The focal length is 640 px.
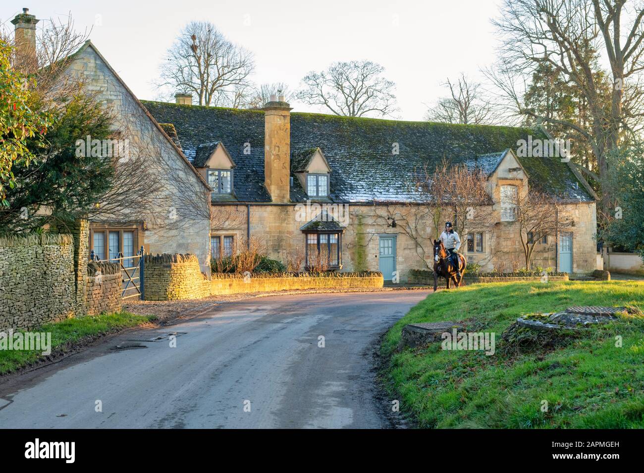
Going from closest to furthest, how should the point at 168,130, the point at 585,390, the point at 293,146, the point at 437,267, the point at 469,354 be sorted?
the point at 585,390 → the point at 469,354 → the point at 437,267 → the point at 168,130 → the point at 293,146

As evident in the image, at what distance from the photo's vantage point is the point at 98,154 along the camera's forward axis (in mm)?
16500

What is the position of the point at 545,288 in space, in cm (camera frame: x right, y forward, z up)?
(553, 1589, -128)

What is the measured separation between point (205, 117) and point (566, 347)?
29.9m

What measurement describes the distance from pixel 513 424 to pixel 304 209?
27241 mm

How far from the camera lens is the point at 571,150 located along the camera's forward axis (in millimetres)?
46281

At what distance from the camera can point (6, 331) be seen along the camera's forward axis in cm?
1323

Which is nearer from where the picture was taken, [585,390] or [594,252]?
[585,390]

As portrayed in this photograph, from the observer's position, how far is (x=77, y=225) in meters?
16.8

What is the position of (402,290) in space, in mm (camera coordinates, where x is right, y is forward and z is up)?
(3827, 30344, -2563)

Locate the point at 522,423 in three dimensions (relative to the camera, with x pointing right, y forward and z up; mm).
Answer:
(2082, 6656, -1938)

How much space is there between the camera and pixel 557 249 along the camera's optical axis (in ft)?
130

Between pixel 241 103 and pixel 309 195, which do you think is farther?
pixel 241 103

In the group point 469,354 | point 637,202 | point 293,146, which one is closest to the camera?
point 469,354

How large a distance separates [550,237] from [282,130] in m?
18.4

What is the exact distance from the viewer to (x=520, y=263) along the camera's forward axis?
38.8 m

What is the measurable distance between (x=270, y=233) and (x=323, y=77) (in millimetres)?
28059

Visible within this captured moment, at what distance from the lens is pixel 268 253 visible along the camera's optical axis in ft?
108

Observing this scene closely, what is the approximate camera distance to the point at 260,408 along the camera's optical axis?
8.82 metres

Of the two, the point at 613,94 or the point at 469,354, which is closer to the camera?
the point at 469,354

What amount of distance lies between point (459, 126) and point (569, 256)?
11.2 m

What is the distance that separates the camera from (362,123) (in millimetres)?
40656

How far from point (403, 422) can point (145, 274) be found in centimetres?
1652
